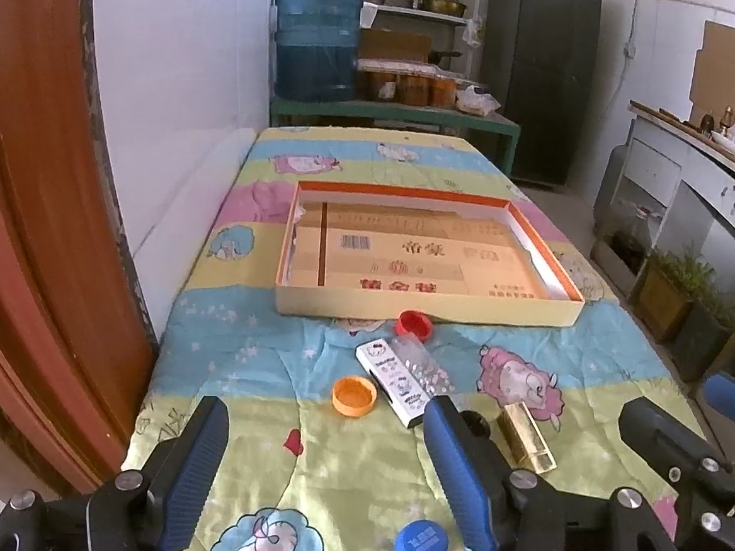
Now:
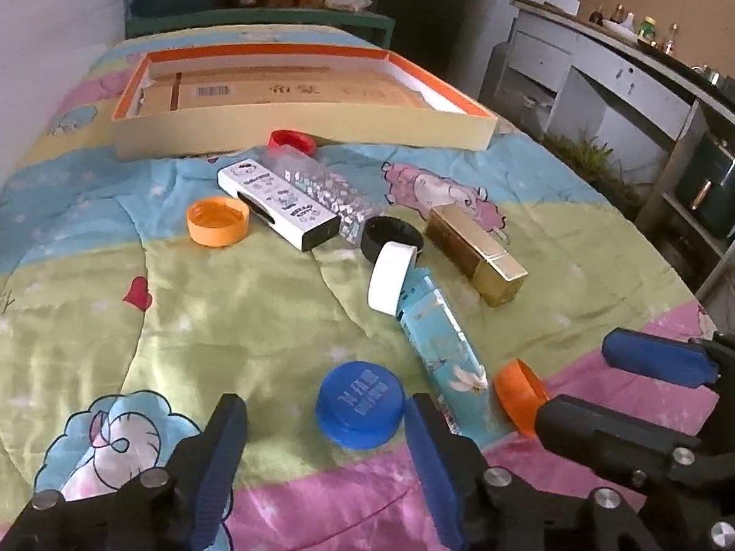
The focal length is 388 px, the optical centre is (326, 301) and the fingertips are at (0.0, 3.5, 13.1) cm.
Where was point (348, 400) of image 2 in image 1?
[413, 544]
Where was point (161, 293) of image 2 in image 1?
[309, 445]
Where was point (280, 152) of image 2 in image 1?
[405, 338]
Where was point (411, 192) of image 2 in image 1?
[497, 378]
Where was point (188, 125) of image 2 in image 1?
[335, 299]
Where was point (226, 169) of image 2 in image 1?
[363, 347]
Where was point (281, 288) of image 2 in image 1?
[388, 457]
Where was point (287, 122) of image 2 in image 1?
[413, 305]
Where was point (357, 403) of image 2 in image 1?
[418, 546]
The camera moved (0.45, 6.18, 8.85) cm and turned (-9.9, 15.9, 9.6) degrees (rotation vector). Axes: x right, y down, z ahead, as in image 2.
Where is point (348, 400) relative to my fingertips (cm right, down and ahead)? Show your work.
Same point in image 1: (413, 544)
Lens distortion: too large to triangulate
Depth ~ 11.9 cm
Right of the camera = (x - centre x) * depth / focal length = (348 - 326) * 11.9 / 388 = 0.7 cm
Down from the camera = (y - centre y) * depth / focal length = (400 - 301) * 11.9 / 388 = 3.0 cm
Offset = (right, down, depth) - fingertips = (0.7, 3.0, 11.9) - (0.0, 3.5, 13.1) = (0.7, -0.5, -1.2) cm
Would the fingertips close on that exact spot? yes
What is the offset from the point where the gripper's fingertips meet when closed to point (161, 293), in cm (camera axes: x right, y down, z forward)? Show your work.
Same point in image 1: (309, 445)
Lens distortion: too large to triangulate
Depth ~ 15.3 cm
Right of the camera ~ -7.0 cm
Down from the camera ~ -0.3 cm
Offset = (right, down, depth) - fingertips = (-7.0, -0.3, 15.3) - (0.0, 3.5, 13.1) = (-7.0, -3.8, 2.2) cm
Would the fingertips close on that exact spot? no
